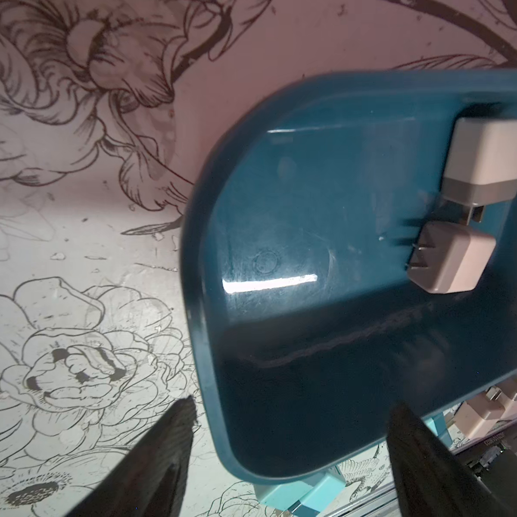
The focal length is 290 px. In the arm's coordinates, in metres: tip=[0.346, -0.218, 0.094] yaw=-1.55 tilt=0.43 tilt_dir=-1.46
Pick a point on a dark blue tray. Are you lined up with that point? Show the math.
Dark blue tray: pixel (322, 340)
Spot straight below the gripper: (235, 294)
Error right in the picture ≈ 0.053 m
Error up in the picture ≈ -0.043 m
Picture right, in the arm's axes = (cos(yaw), sin(yaw)) = (cos(-1.55), sin(-1.55)) = (0.021, -1.000)
Picture up, in the arm's axes = (-sin(yaw), cos(yaw)) = (1.000, 0.021)
Move = error right × picture right + error up × picture up = 0.053 × (0.021, -1.000) + (-0.043) × (1.000, 0.021) = (-0.042, -0.054) m
Target = tip + move = (0.346, -0.218) + (-0.042, -0.054) = (0.304, -0.272) m
Length of the move = √((-0.042)² + (-0.054)²) = 0.068 m
Lined up (within 0.02 m)? 0.068 ≥ 0.02, so no
